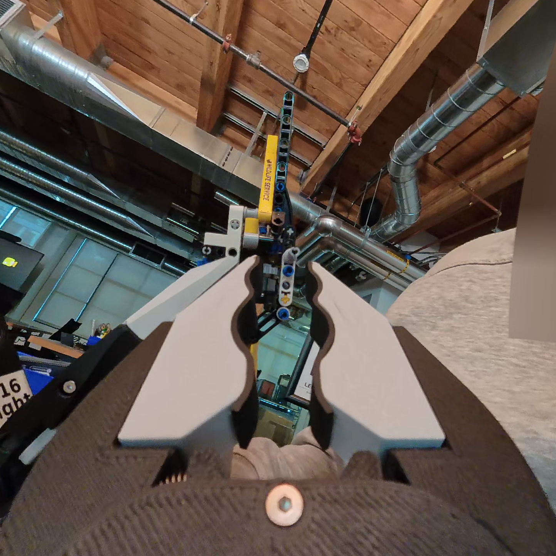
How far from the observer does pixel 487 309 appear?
0.25 meters

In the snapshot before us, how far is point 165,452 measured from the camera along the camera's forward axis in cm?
6.1

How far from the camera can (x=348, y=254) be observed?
3.21 meters

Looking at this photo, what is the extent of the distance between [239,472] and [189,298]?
0.18 meters

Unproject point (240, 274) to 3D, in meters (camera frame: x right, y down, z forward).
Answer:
(-0.014, -0.001, 0.120)

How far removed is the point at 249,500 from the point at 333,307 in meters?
0.06

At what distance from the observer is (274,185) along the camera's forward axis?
0.20 m

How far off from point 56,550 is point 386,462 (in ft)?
0.19

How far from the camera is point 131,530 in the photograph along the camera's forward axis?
4.6 cm

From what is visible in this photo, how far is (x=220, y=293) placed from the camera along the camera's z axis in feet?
0.36

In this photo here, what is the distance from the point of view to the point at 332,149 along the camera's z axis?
9.471 feet

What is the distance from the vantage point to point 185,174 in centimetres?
434.0

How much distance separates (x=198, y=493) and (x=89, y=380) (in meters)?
0.12

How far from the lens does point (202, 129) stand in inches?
126.84

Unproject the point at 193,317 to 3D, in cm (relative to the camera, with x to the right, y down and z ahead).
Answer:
(-2.6, 1.3, 9.8)

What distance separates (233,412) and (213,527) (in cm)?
2.3

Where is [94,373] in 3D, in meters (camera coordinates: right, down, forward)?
(-0.087, 0.046, 0.150)
